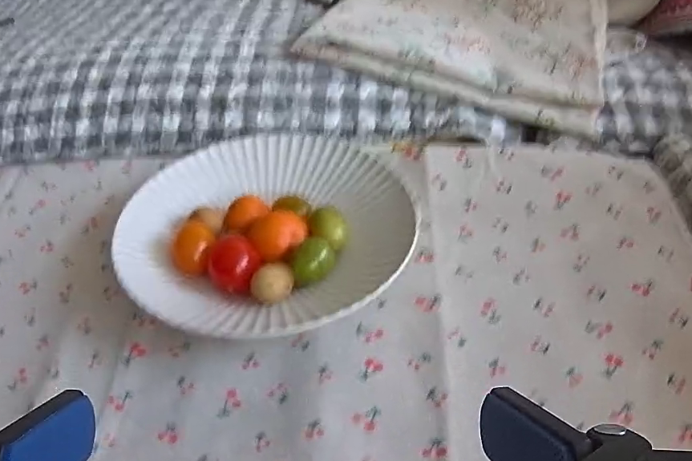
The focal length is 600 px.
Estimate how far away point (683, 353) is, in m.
0.316
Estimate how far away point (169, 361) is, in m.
0.379
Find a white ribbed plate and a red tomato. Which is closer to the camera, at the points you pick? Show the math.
White ribbed plate: at (325, 171), depth ≈ 46.9 cm
Red tomato: at (232, 258), depth ≈ 38.5 cm
Depths: 38.5 < 46.9
Closer to the camera: red tomato
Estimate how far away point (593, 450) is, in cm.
8.3
